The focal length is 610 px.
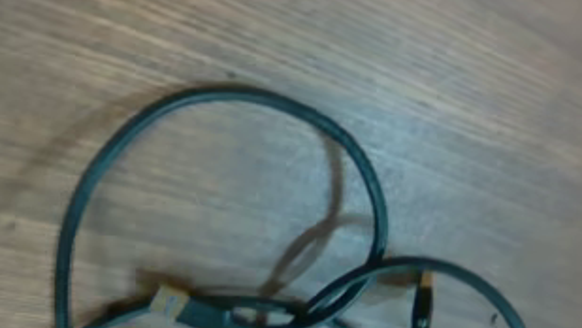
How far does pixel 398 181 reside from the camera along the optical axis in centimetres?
28.2

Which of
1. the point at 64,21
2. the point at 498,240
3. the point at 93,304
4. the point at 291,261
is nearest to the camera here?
the point at 64,21

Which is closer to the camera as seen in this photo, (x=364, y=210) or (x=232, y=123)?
(x=232, y=123)

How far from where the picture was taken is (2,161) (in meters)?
0.199

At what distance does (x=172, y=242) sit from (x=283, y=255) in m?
0.052

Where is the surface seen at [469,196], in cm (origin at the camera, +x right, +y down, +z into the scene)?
(8.3, 1.6, 30.4)

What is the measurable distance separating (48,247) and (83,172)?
0.104ft

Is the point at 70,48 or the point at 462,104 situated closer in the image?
the point at 70,48

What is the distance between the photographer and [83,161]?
213mm

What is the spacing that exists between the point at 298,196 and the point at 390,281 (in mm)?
71

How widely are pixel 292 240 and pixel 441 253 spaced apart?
84 millimetres

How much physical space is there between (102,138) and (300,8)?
0.290ft

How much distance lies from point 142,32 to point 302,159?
0.274ft

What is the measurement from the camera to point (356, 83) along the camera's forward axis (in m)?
0.257

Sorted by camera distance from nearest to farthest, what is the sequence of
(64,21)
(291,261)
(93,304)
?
(64,21) < (93,304) < (291,261)

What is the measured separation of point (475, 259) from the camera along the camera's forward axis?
31.8 cm

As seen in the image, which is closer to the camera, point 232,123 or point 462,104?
point 232,123

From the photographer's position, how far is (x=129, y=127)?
0.215 metres

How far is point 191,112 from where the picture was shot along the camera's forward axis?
0.227 metres

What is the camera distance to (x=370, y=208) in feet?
0.913

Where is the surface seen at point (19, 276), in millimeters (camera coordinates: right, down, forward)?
(-100, 41, 212)

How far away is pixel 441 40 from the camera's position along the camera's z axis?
27.1 cm

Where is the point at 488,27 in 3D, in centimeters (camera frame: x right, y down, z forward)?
(8.2, -5.7, 28.0)
